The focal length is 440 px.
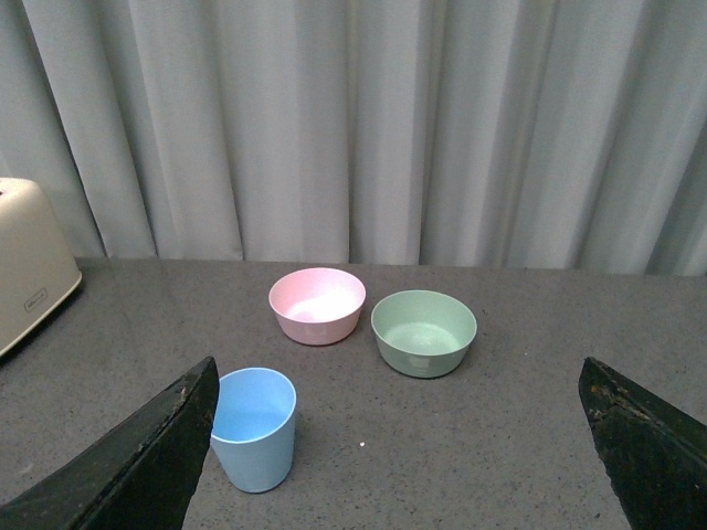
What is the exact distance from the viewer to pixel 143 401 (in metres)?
0.459

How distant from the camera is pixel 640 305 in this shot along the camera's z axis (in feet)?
1.996

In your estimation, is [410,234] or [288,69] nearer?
[288,69]

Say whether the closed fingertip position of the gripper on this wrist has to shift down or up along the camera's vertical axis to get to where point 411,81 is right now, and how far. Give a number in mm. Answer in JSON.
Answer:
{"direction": "up", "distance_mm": 264}

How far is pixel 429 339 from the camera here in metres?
0.537

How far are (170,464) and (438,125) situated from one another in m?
0.620

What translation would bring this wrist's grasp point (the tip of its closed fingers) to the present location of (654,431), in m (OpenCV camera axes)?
(0.045, 0.006, -0.023)

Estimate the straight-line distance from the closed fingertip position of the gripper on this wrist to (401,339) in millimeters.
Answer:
444

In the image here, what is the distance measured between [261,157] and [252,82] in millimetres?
102

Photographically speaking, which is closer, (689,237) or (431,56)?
(431,56)

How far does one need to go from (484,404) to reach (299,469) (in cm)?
19.8

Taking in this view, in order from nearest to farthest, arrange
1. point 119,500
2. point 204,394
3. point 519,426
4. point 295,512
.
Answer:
point 119,500, point 204,394, point 295,512, point 519,426

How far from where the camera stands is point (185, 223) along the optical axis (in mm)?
681

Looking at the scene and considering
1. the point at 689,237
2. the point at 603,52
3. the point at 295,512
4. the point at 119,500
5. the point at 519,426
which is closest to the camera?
the point at 119,500

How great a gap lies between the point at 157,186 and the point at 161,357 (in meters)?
0.282

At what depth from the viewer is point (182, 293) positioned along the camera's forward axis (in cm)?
63.7

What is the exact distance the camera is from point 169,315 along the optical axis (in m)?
0.589

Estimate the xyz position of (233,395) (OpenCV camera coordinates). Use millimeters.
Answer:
(-106, 111, 386)

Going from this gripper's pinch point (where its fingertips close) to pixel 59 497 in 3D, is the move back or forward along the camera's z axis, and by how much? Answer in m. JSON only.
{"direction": "back", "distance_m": 0.040}

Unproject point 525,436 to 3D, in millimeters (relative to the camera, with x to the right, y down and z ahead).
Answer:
(164, 160, 419)

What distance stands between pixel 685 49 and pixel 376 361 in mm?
553

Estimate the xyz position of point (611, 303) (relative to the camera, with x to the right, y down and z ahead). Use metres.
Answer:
(0.362, 0.046, 0.614)

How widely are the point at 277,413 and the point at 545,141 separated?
1.723 ft

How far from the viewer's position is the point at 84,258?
726 mm

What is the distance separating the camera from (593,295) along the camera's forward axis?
24.85 inches

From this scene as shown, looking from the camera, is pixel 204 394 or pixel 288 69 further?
pixel 288 69

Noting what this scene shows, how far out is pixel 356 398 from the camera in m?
0.461
